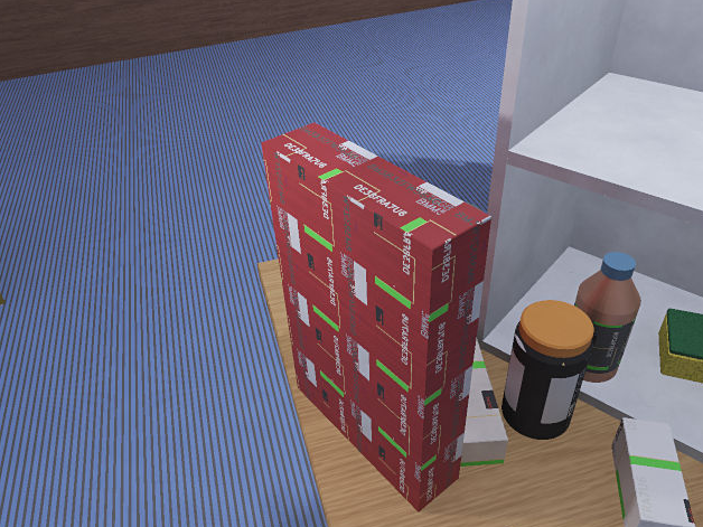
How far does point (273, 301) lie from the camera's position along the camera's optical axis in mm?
807

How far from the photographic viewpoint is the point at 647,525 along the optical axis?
0.50m

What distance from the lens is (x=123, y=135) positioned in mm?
2666

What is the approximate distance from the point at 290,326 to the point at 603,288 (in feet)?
1.05

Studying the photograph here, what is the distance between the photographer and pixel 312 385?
64.4 cm

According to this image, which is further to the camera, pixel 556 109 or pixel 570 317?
pixel 556 109

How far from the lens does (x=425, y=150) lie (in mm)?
2442

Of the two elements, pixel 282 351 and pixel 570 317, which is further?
pixel 282 351

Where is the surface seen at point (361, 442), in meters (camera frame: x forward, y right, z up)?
(0.603, 0.010, -0.181)

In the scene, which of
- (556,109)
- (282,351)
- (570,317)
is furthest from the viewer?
(282,351)

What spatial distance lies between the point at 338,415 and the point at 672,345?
0.37m

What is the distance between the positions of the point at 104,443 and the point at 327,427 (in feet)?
3.13

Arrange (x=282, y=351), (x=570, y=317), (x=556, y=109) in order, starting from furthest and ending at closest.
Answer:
(x=282, y=351), (x=556, y=109), (x=570, y=317)

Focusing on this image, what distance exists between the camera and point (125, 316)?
5.675 ft

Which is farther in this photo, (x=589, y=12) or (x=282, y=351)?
(x=282, y=351)

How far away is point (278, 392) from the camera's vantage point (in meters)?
1.49

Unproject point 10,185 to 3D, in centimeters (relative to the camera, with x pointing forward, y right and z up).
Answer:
(235.9, -134.7, 30.9)

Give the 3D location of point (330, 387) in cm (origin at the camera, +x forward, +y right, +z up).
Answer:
(60.5, -2.1, -12.6)

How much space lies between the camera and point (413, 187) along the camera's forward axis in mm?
428

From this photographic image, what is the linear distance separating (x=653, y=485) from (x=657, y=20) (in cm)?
47.1

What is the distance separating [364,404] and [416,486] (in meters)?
0.09

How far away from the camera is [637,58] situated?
668 mm

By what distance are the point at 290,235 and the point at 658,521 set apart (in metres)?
0.39
